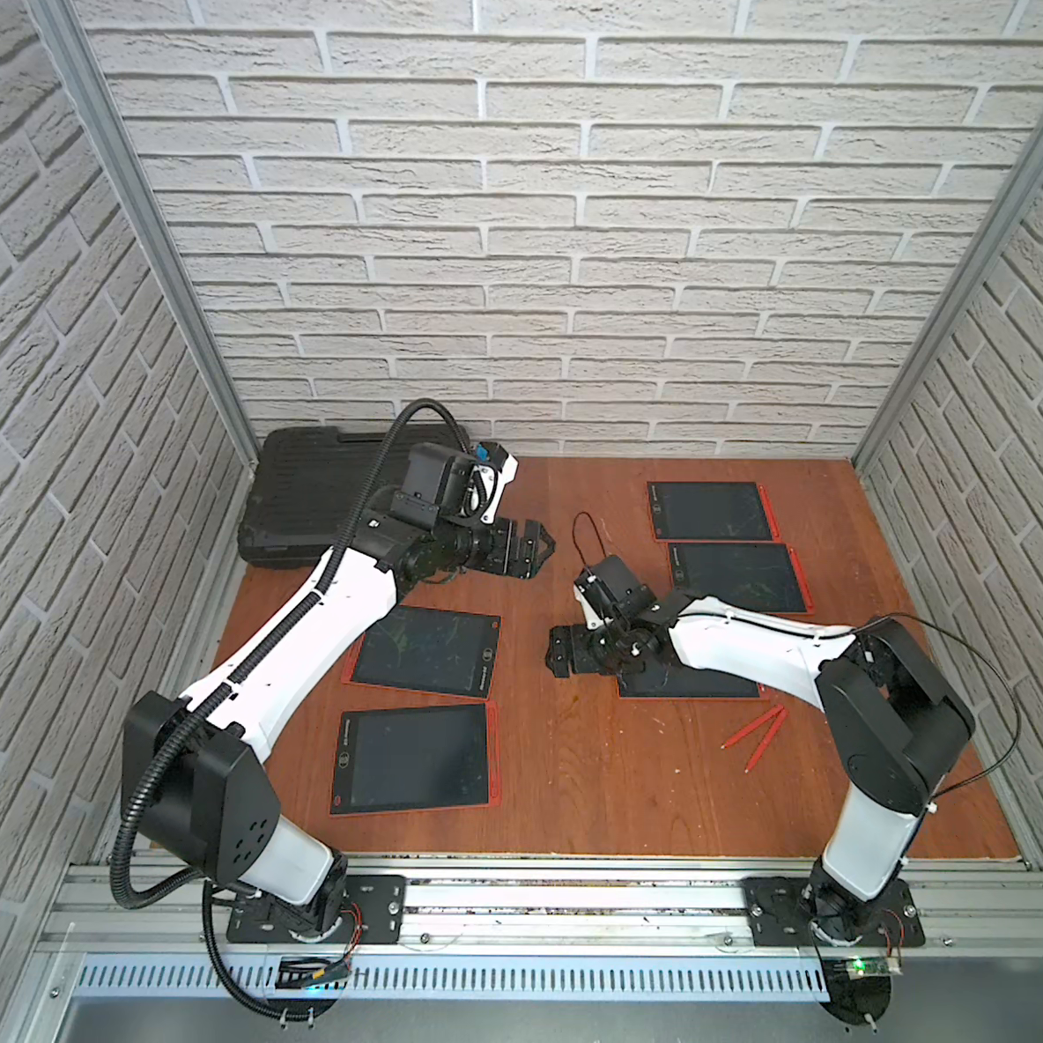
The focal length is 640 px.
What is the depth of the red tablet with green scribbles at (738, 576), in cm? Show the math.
True size ≈ 22.7 cm
Edges: (670, 576), (806, 576)
Size in the image = 806 - 670 = 136 px
Depth = focal length × true size / size in the image = 640 × 22.7 / 136 = 106.8 cm
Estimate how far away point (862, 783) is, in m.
0.513
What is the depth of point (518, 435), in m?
1.229
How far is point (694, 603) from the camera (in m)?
0.672
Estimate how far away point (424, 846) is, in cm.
80.6
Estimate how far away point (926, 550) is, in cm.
108.6
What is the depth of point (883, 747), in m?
0.475
